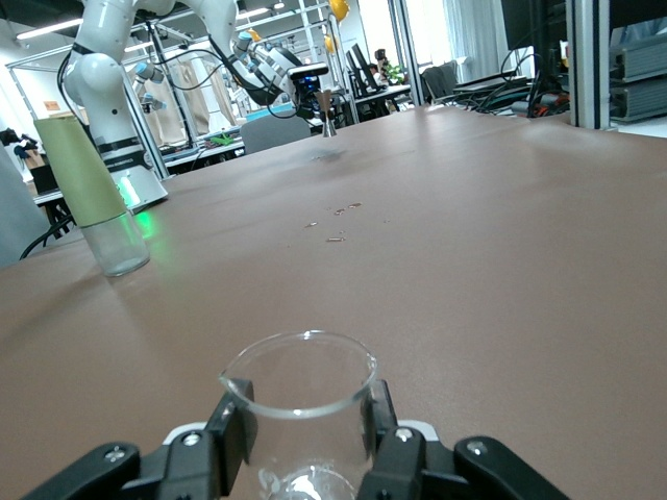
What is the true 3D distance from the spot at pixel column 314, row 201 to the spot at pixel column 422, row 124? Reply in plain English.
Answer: The 3D distance between the spot at pixel column 314, row 201 and the spot at pixel column 422, row 124 comes to 663mm.
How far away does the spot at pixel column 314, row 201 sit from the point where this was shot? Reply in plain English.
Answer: The camera sees the spot at pixel column 314, row 201 at a depth of 709mm.
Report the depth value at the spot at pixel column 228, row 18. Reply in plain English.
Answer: The image puts the spot at pixel column 228, row 18 at a depth of 1089mm.
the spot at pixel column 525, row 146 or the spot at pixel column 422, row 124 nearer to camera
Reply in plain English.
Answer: Of the spot at pixel column 525, row 146 and the spot at pixel column 422, row 124, the camera is closer to the spot at pixel column 525, row 146.
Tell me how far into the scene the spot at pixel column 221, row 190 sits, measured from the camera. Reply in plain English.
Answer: From the viewpoint of this photo, the spot at pixel column 221, row 190 is 1071mm away.
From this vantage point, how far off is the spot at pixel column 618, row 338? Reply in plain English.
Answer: The estimated depth of the spot at pixel column 618, row 338 from the camera is 234mm.
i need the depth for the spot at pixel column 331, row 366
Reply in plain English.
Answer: In this image, the depth of the spot at pixel column 331, row 366 is roughly 159mm.
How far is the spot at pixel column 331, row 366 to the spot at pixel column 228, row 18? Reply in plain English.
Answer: Taking depth into account, the spot at pixel column 331, row 366 and the spot at pixel column 228, row 18 are 1189mm apart.
